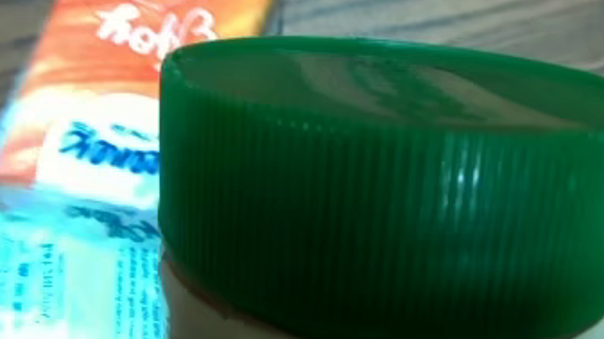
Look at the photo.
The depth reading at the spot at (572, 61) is 16.9 cm.
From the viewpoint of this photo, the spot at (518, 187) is 5.4 cm away.
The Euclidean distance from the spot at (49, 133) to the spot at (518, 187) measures 11.4 cm.
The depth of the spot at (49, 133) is 13.8 cm.
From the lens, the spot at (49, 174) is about 13.6 cm away.
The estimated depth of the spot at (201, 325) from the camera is 6.5 cm.
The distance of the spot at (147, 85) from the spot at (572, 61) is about 12.2 cm.
